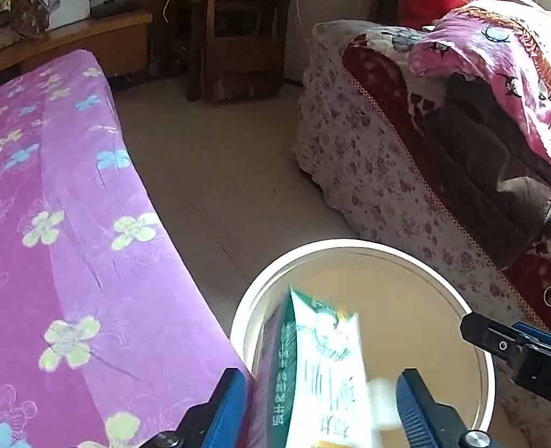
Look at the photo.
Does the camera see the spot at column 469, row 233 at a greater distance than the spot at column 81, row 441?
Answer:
Yes.
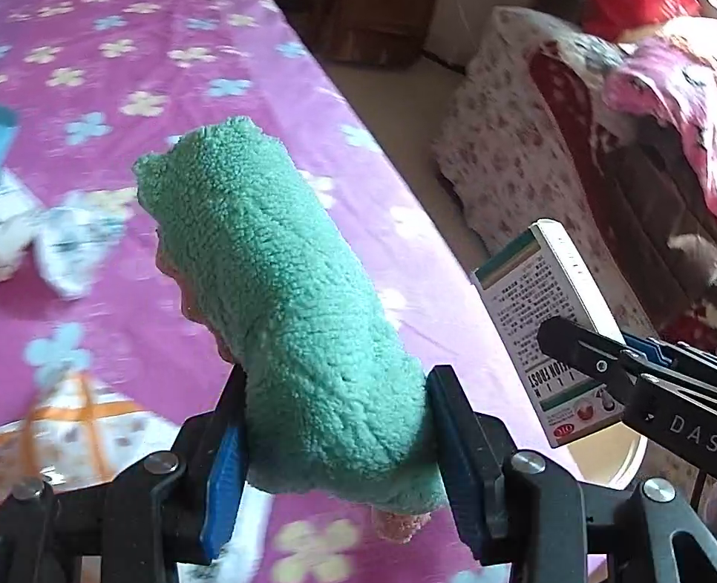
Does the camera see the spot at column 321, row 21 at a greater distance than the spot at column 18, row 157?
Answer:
Yes.
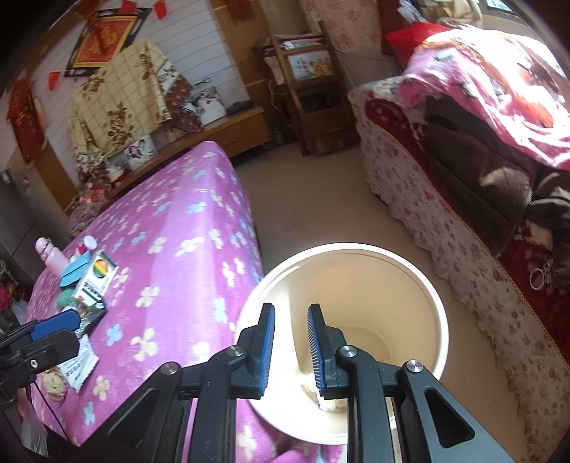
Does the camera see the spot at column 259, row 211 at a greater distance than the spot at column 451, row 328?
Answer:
Yes.
